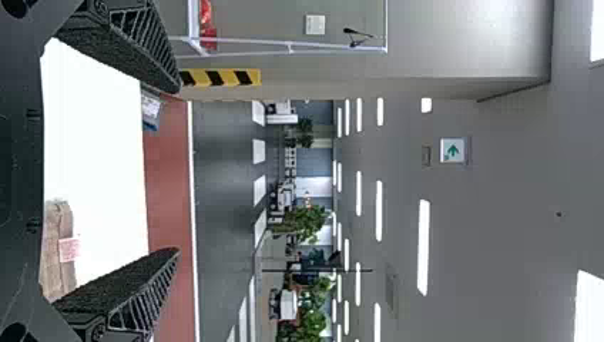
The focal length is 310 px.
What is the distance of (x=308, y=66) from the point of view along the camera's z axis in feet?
6.56

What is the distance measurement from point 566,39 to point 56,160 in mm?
2552

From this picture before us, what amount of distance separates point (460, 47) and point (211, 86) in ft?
5.41

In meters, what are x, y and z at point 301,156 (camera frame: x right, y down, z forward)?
(-0.031, -0.510, 11.559)

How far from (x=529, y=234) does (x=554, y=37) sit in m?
1.33

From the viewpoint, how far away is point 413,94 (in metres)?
2.56

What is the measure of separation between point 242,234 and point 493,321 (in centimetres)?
392.5

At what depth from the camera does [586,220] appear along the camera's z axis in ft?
5.72

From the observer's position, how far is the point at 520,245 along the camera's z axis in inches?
89.38

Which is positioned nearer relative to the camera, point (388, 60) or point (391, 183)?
point (388, 60)

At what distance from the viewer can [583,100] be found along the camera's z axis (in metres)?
1.76

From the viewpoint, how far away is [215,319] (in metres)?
3.81

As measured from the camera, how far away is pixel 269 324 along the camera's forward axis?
27.055 feet

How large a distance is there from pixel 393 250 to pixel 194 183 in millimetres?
3847

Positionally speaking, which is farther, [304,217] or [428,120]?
[304,217]

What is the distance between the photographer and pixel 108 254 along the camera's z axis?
433 mm

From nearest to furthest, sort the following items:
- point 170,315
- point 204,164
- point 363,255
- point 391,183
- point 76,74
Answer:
point 76,74 → point 170,315 → point 204,164 → point 391,183 → point 363,255

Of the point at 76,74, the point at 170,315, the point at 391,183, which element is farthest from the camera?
the point at 391,183

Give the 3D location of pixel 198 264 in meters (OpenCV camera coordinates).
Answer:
(-1.081, 0.990, 3.216)

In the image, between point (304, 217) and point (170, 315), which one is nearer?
point (170, 315)

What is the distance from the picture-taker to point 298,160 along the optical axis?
11584 mm

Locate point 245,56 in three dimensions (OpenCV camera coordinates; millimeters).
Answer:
(-364, -733, 1989)

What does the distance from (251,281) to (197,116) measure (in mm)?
4095
